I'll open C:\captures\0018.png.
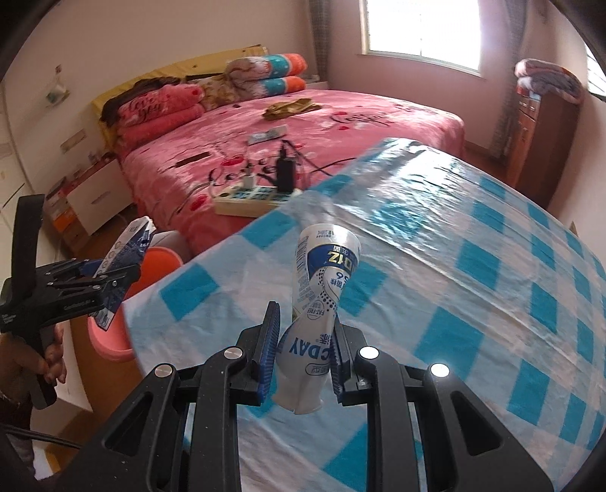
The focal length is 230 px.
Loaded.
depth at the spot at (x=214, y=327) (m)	0.181
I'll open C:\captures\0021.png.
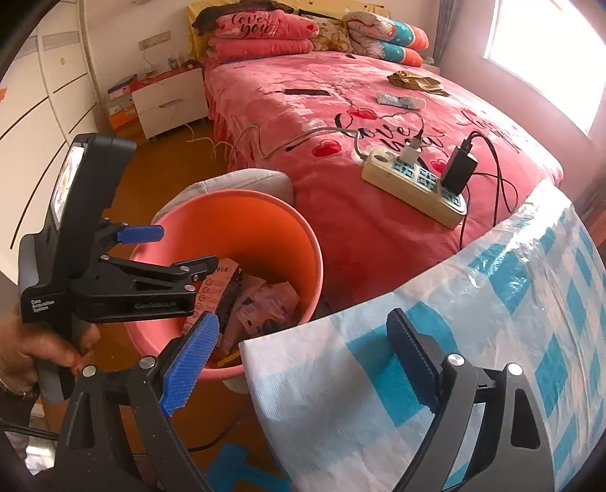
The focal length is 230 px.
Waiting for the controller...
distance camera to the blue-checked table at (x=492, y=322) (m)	0.110
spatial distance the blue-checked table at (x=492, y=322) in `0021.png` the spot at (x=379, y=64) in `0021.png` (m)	1.559
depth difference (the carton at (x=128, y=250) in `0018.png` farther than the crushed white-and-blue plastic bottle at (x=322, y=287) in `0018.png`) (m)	0.092
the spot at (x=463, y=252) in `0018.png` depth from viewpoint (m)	0.220
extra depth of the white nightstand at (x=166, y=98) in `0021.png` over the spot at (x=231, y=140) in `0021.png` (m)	0.348
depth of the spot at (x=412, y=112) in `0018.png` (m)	1.041
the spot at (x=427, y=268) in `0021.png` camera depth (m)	0.257
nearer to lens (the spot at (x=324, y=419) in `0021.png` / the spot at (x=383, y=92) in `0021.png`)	spot at (x=324, y=419) in `0021.png`
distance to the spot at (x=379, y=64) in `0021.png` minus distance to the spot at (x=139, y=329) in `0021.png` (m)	0.875
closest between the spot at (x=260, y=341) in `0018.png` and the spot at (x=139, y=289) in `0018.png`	spot at (x=260, y=341) in `0018.png`
